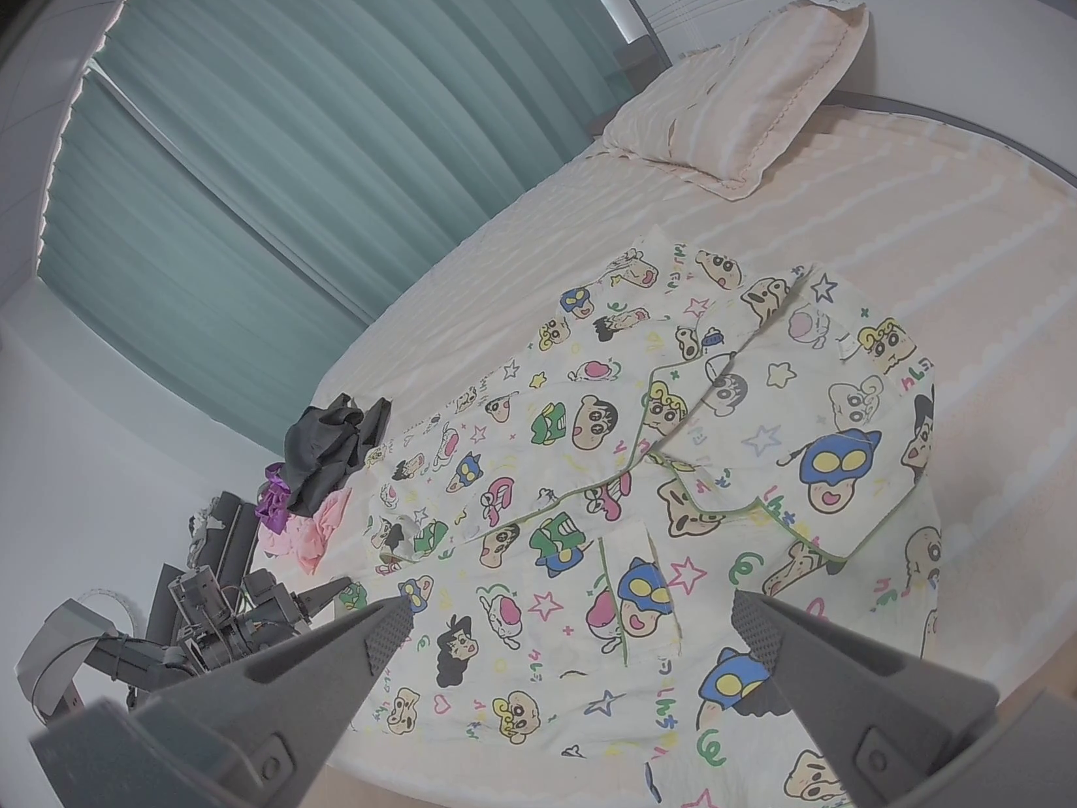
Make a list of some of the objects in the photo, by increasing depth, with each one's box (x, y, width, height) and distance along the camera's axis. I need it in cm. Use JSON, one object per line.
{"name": "pink cloth", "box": [260, 488, 91, 87], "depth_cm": 50.7}
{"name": "black cloth", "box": [281, 394, 110, 123], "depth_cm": 60.5}
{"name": "purple cloth", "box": [255, 462, 36, 72], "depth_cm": 62.0}

